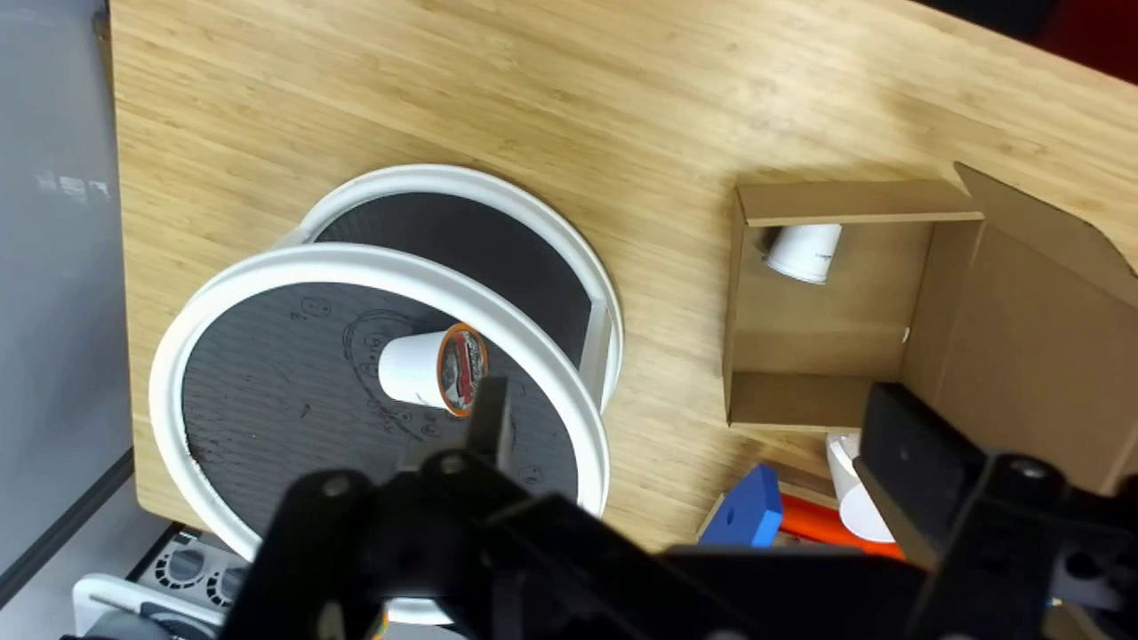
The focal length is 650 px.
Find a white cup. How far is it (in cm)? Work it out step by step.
Pixel: (805, 254)
Edges: (776, 238), (831, 256)
Apparent size = sqrt((831 - 776)^2 + (256 - 238)^2) = 58 px
Actual size: about 3.9 cm
Depth = focal length * actual size / apparent size = 650 * 3.9 / 58 = 43.7 cm
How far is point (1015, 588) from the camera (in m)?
0.080
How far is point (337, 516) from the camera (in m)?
0.100
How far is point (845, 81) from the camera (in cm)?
43.4
